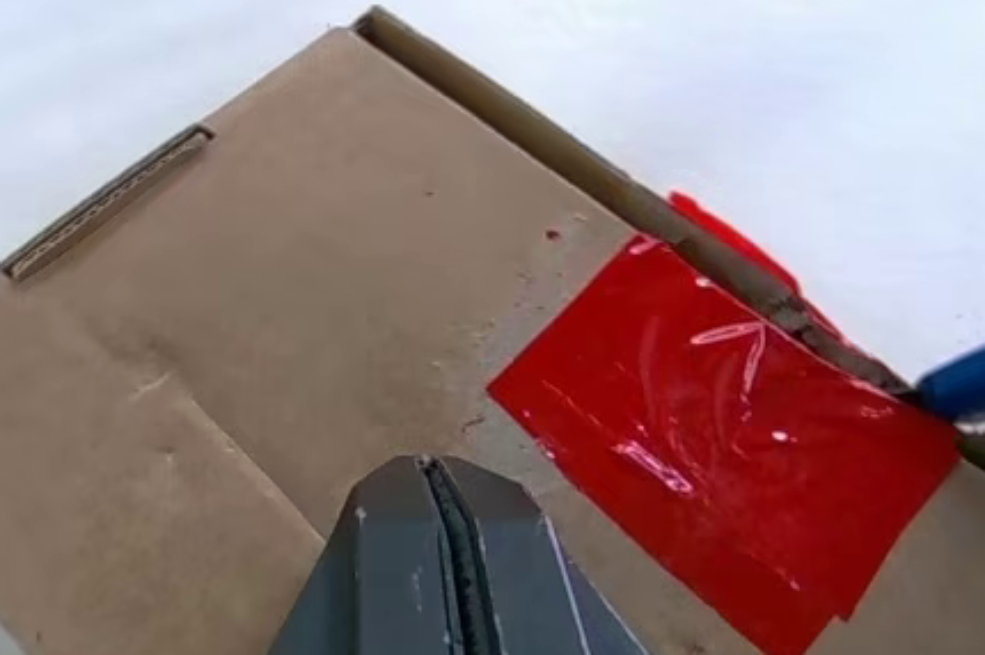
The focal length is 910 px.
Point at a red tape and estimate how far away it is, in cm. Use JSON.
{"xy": [722, 440], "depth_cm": 10.9}
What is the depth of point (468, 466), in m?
0.094
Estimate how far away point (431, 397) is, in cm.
11.2
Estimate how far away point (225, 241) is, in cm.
12.1
